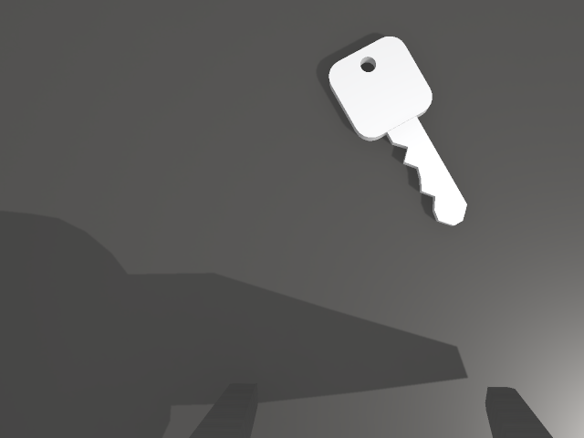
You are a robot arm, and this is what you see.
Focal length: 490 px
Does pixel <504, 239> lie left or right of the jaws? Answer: Right
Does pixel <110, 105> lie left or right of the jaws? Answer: Left
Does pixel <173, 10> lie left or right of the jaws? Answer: Left
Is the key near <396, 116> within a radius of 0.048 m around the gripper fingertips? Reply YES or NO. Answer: NO
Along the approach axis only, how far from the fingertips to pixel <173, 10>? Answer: 0.048 m
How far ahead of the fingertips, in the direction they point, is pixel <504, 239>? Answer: 0.026 m
